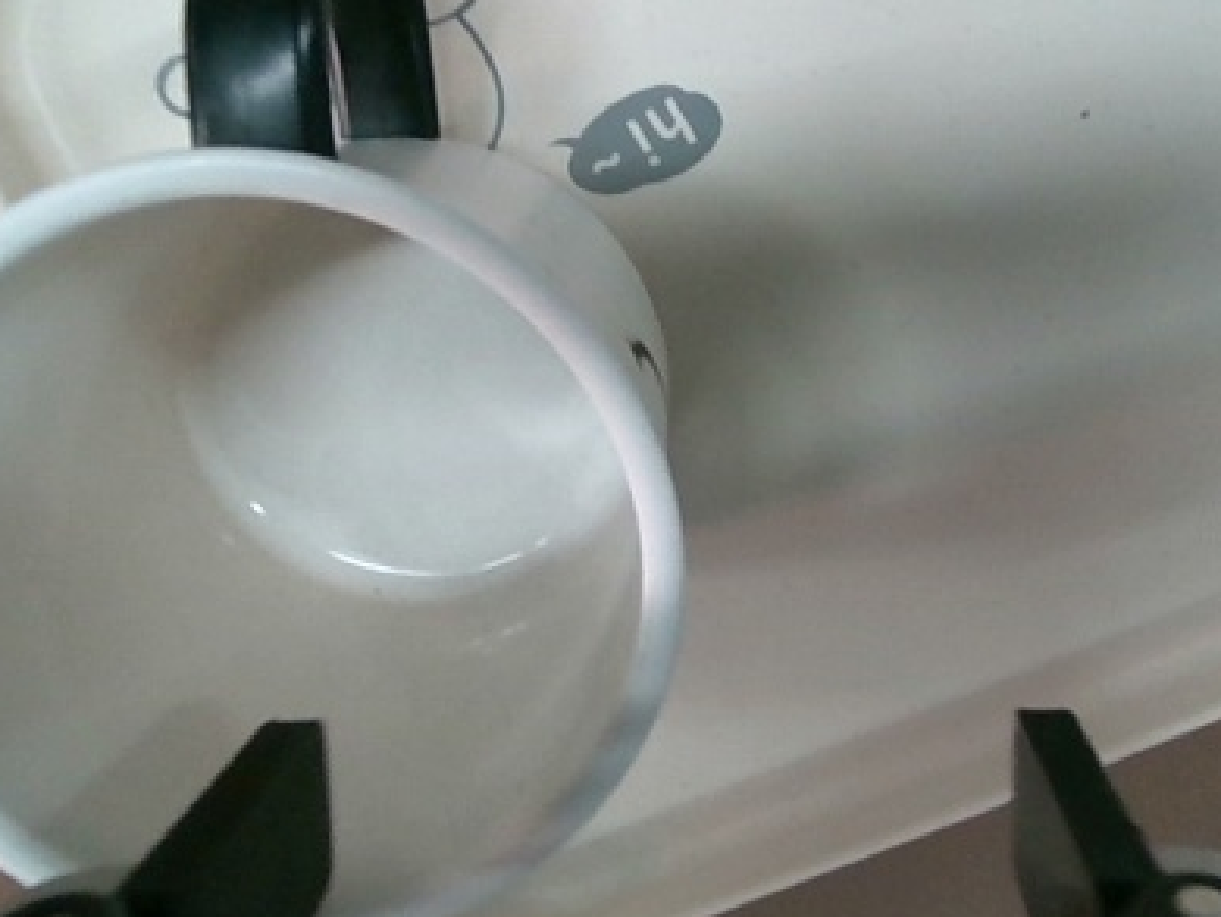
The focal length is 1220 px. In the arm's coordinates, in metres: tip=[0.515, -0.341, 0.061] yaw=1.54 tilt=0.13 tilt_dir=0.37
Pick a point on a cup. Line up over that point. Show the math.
Cup: at (273, 424)
Where the gripper would land: (678, 550)
Gap right in the picture ≈ -0.070 m
Gap up in the picture ≈ 0.029 m
Picture right, in the arm's axes = (cos(yaw), sin(yaw)) = (cos(1.54), sin(1.54)) = (0.031, 1.000)
Picture up, in the arm's axes = (-sin(yaw), cos(yaw)) = (-1.000, 0.031)
Move = gap right · picture right + gap up · picture up = -0.070 · (0.031, 1.000) + 0.029 · (-1.000, 0.031) = (-0.031, -0.069) m
Target = tip + move = (0.515, -0.341) + (-0.031, -0.069) = (0.484, -0.410) m
Distance to move = √((-0.031)² + (-0.069)²) = 0.076 m
Lined up already (within 0.02 m)? 0.076 ≥ 0.02, so no
